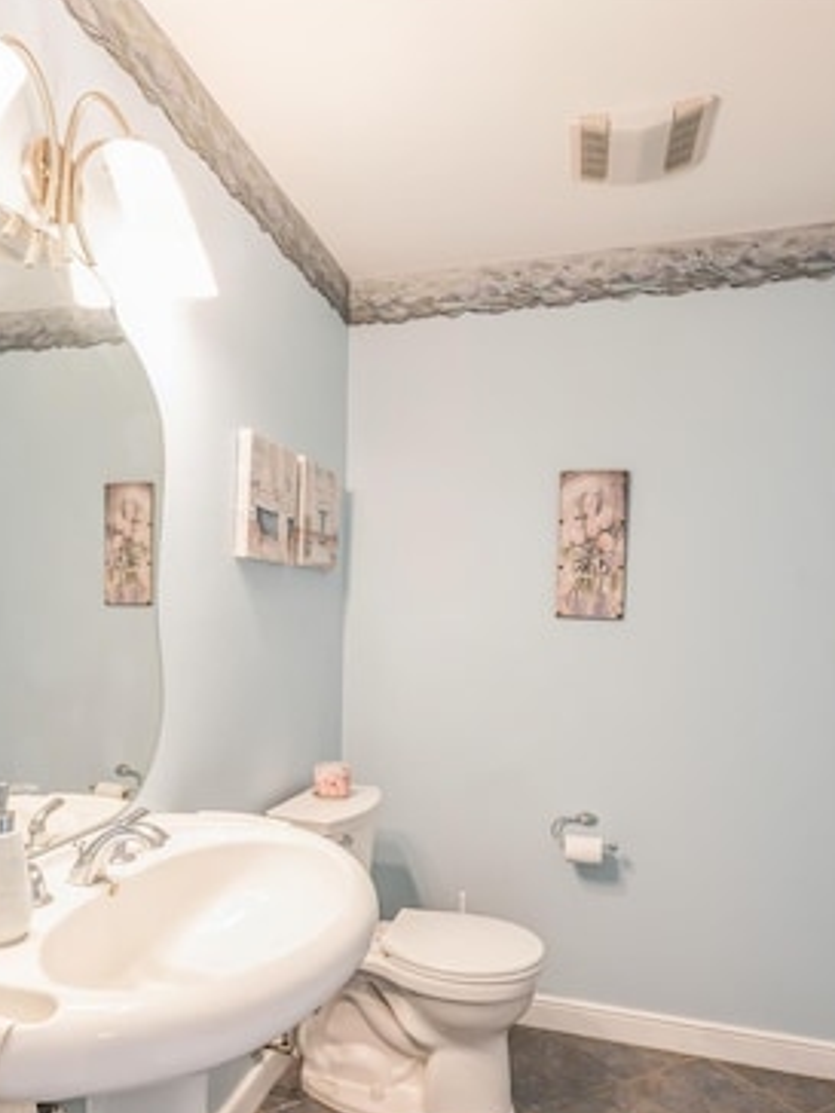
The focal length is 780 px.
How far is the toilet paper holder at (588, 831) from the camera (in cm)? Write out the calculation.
Edge pixels: (567, 813), (598, 862)
Real span ~ 17.3 cm
Apparent span = sqrt((598 - 567)**2 + (862 - 813)**2) = 58 px
Distance = focal length * real span / apparent span = 780 * 17.3 / 58 = 232.7 cm
